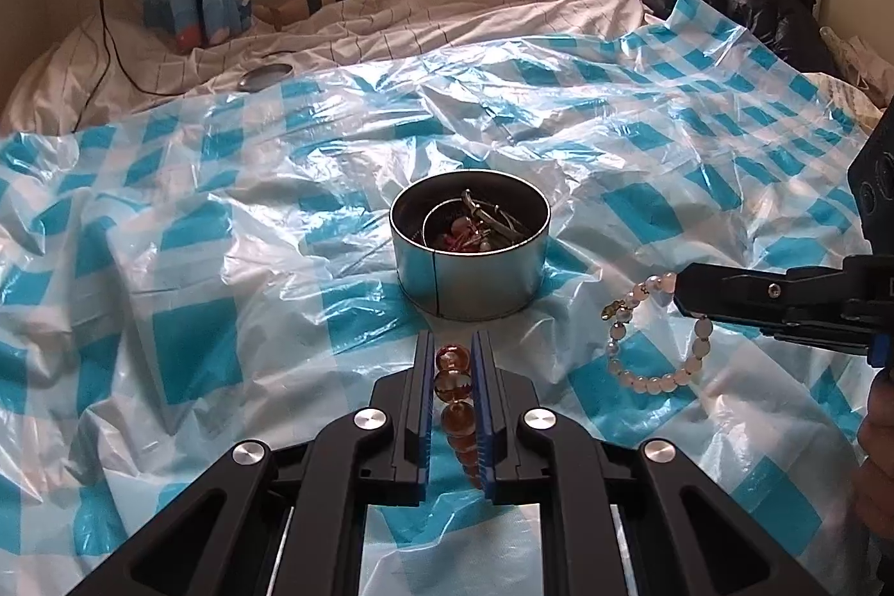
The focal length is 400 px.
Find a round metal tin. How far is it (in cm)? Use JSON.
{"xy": [470, 268], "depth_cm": 20.9}
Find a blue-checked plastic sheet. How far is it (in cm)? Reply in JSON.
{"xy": [194, 338], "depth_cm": 19.1}
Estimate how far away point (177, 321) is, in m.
0.190
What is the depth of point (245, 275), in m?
0.219
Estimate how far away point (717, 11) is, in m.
0.615
